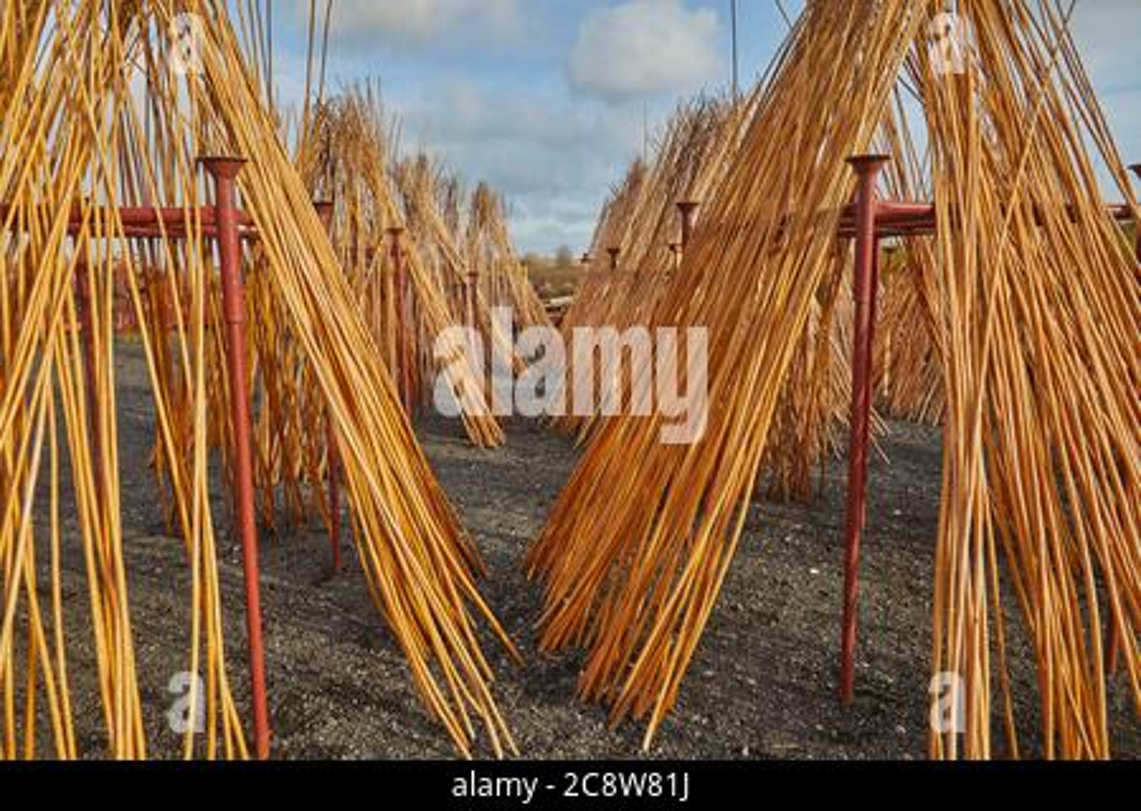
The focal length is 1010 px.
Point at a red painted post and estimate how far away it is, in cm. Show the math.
Location: (242, 432)
Edge pixels: (221, 158), (262, 756)
Apparent size = √((262 − 221)² + (756 − 158)²) = 599 px
Real size ≈ 122.0 cm
Depth = focal length × real size / apparent size = 1010 × 122.0 / 599 = 205.7 cm
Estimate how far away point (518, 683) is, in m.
2.67
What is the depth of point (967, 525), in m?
2.09
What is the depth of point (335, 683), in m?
2.67
